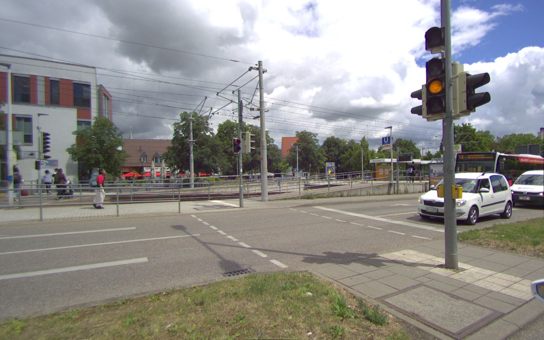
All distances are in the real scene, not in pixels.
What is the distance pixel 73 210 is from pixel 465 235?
1172 centimetres

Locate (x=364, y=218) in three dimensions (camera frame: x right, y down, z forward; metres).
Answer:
(2.96, 1.48, 9.15)

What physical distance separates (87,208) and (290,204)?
7798 millimetres

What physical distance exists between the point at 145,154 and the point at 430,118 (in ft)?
198

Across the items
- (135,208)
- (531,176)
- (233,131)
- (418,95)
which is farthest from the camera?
(233,131)

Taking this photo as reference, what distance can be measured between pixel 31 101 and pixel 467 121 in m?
79.4

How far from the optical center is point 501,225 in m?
7.10

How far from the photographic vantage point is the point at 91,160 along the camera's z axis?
28.4m

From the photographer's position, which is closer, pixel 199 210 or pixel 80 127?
pixel 199 210

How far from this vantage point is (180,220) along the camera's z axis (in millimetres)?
8178

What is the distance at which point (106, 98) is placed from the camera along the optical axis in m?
37.4

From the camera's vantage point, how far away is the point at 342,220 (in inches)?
343

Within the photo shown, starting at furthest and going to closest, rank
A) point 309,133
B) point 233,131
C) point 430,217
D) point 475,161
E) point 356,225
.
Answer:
1. point 233,131
2. point 309,133
3. point 475,161
4. point 430,217
5. point 356,225

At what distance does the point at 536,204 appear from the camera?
14040mm

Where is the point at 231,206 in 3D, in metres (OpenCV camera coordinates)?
(-1.72, 1.33, 11.36)

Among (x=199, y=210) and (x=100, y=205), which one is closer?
(x=199, y=210)

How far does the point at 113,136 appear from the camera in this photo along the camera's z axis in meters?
28.7

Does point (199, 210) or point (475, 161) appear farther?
point (475, 161)

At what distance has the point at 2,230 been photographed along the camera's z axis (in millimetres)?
6607

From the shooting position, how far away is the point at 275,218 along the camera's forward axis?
29.1 ft

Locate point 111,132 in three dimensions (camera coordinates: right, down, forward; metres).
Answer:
(-16.71, -3.89, 28.66)

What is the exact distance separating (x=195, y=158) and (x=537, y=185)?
28015mm

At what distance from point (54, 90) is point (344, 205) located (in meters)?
33.1
